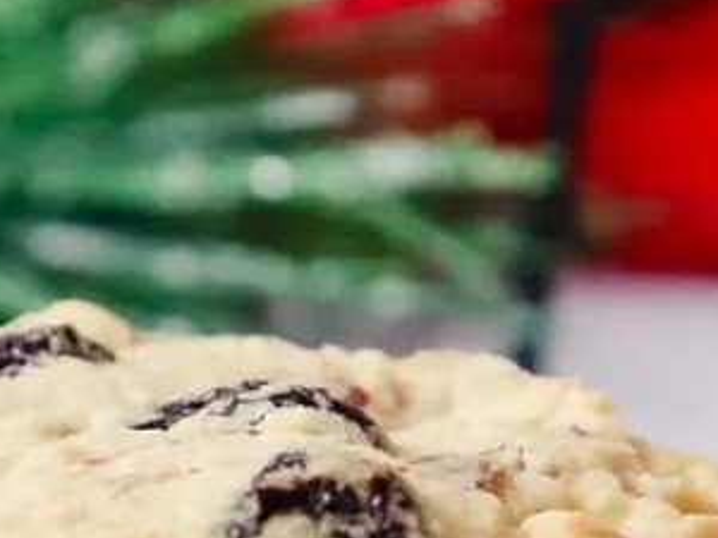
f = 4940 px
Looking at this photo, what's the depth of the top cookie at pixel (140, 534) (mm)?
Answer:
249mm
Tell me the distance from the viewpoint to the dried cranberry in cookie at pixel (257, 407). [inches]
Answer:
10.4in
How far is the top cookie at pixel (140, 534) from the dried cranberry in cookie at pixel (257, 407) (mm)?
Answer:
19mm
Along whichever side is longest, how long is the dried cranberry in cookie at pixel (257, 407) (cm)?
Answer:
1.2cm
